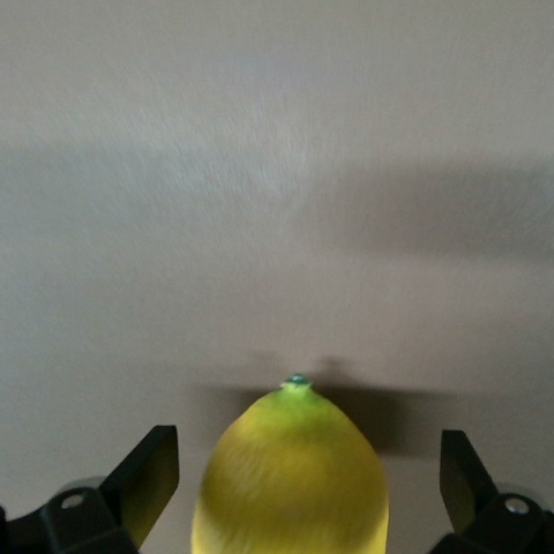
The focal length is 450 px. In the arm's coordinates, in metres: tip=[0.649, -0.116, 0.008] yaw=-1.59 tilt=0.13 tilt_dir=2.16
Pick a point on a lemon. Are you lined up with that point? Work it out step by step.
Lemon: pixel (291, 485)
Where the gripper would land: (310, 451)
Offset right in the picture: about 0.002 m
Offset up in the picture: about 0.012 m, ignoring height (the point only appears below the landing spot because of the viewpoint)
Picture right, in the arm's axes = (cos(yaw), sin(yaw)) = (cos(-1.59), sin(-1.59)) = (-0.019, -1.000)
Picture up, in the arm's axes = (-sin(yaw), cos(yaw)) = (1.000, -0.019)
Move = offset right * picture right + offset up * picture up = 0.002 * (-0.019, -1.000) + 0.012 * (1.000, -0.019) = (0.012, -0.002) m
Goal = tip + move = (0.649, -0.116) + (0.012, -0.002) = (0.661, -0.118) m
Length of the move = sqrt(0.012^2 + (-0.002)^2) = 0.012 m
Lined up (within 0.02 m)? 0.012 < 0.02, so yes
